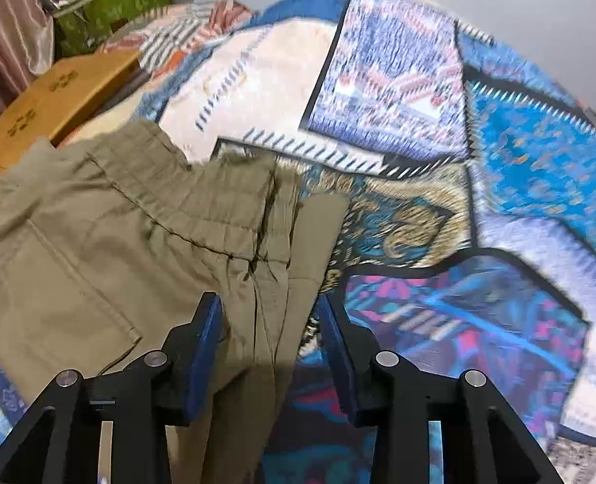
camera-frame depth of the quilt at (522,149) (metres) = 0.212
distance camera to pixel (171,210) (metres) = 0.155
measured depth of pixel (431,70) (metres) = 0.292
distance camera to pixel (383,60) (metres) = 0.299
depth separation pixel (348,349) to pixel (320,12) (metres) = 0.253
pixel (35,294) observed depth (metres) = 0.119
